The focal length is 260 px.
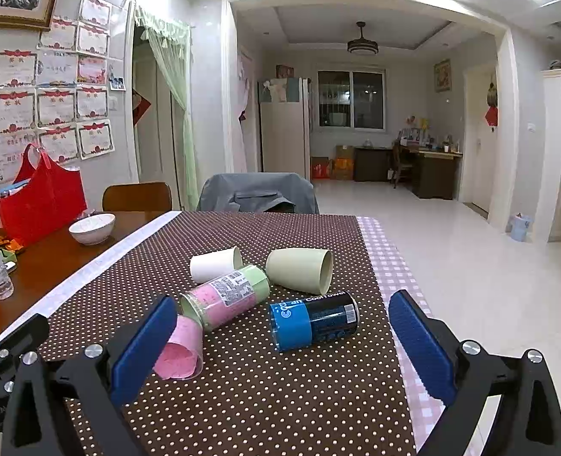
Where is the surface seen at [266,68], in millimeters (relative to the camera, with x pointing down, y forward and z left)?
(-2786, 3995, 246)

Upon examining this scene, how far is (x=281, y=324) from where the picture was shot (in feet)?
0.970

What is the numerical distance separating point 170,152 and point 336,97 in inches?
137.04

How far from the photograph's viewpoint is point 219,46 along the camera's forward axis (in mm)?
2086

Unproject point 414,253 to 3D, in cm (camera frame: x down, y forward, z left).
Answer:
(21.6, 199.0, -111.7)

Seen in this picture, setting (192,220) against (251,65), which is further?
(251,65)

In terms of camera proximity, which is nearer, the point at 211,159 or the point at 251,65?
the point at 211,159

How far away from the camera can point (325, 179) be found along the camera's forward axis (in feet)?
15.483

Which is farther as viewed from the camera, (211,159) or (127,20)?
(211,159)

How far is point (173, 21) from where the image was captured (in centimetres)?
164.4

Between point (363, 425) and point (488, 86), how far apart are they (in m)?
4.105

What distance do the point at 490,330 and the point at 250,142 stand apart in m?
3.231

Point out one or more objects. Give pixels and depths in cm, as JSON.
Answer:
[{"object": "white cup", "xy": [216, 264], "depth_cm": 44.2}, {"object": "pink-and-green labelled cup", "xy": [226, 296], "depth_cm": 35.1}, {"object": "pink paper cup", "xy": [182, 352], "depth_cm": 26.9}, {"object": "blue-and-black can-like cup", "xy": [314, 320], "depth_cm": 30.2}, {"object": "pale green cup", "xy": [301, 269], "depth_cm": 41.6}]

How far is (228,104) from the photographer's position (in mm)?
2282

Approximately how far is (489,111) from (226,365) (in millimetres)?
4047

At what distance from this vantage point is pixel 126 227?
779 mm

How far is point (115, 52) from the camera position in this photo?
3.764 feet

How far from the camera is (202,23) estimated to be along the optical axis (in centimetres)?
198.5
